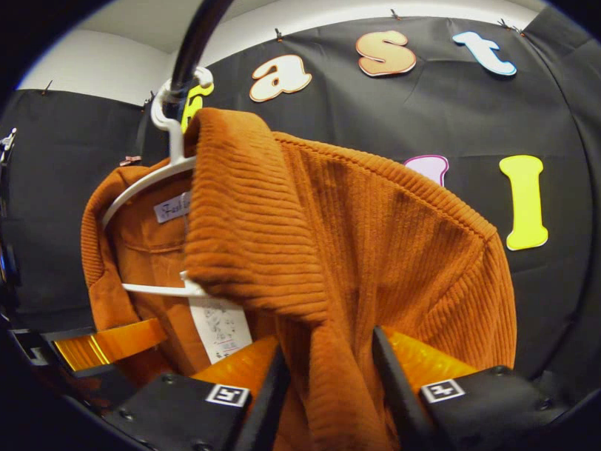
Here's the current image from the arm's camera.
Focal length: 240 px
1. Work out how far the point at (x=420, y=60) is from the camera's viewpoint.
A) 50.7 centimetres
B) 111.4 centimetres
A)
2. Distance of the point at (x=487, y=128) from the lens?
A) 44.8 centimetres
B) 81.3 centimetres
A)
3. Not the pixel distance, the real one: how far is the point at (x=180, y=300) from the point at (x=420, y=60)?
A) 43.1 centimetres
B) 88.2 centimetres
B)
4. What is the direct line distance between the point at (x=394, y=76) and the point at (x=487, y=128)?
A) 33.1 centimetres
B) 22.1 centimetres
A)
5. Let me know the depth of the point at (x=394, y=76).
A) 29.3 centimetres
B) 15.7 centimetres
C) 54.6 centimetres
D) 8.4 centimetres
C)
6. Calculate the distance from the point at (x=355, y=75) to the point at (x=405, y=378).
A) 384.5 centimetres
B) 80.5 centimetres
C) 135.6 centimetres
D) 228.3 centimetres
B)
